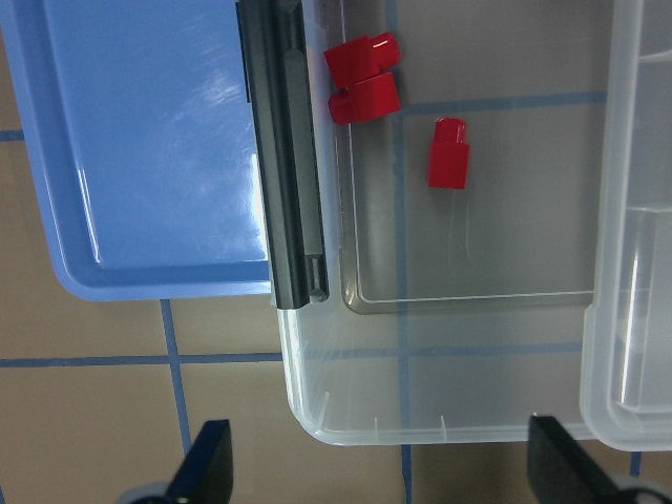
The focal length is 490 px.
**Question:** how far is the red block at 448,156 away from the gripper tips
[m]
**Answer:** 0.288 m

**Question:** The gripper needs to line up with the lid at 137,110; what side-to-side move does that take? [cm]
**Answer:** 19.9 cm left

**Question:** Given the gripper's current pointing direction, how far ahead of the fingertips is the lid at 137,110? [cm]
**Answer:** 30.2 cm

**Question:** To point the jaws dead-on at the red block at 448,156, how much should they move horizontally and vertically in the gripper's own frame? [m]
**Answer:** 0.076 m right, 0.109 m up

